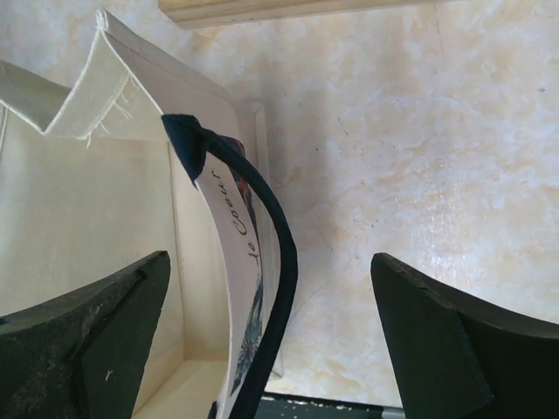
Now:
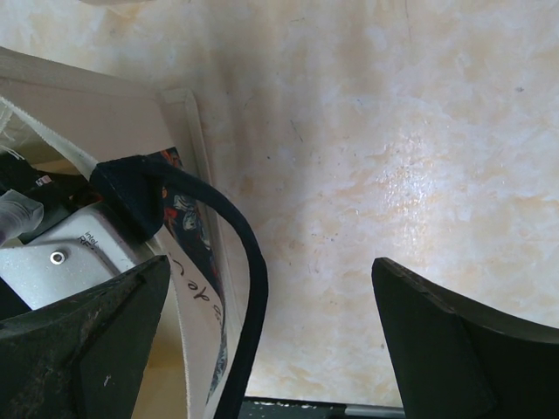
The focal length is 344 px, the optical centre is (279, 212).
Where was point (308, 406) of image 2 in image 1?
[343, 407]
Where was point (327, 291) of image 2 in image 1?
[366, 278]
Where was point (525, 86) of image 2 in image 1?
[546, 87]
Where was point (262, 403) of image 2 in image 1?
[295, 402]
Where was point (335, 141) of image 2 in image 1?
[377, 135]
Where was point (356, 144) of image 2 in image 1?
[396, 137]
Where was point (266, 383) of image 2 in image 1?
[301, 379]
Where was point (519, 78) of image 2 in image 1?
[540, 80]
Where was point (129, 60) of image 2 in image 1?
[206, 69]
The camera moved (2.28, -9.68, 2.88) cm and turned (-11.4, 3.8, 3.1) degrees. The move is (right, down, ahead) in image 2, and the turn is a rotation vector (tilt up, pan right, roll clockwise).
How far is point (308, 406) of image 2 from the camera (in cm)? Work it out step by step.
In image 1: (343, 407)
Lens distortion: small
Without the rotation = (343, 407) rotated by (11.4, -3.8, -3.1) degrees = (323, 321)
Shift in y = 321 − 406 = -85 px
Pixels from centre = 321 − 212 = 109 px
Depth = (focal length × move down − pixels from centre × move ahead) / shift = (344 × (-9.68) − 109 × 2.88) / (-85) = (-3329.92 − 313.92) / (-85) = -3643.84 / (-85) = 42.9 cm
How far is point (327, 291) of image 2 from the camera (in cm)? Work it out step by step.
In image 1: (366, 278)
Lens distortion: small
Without the rotation = (366, 278) rotated by (11.4, -3.8, -3.1) degrees = (342, 204)
Shift in y = 204 − 291 = -87 px
Pixels from centre = 204 − 212 = -8 px
Depth = (focal length × move down − pixels from centre × move ahead) / shift = (344 × (-9.68) − (-8) × 2.88) / (-87) = (-3329.92 − (-23.04)) / (-87) = -3306.88 / (-87) = 38.0 cm
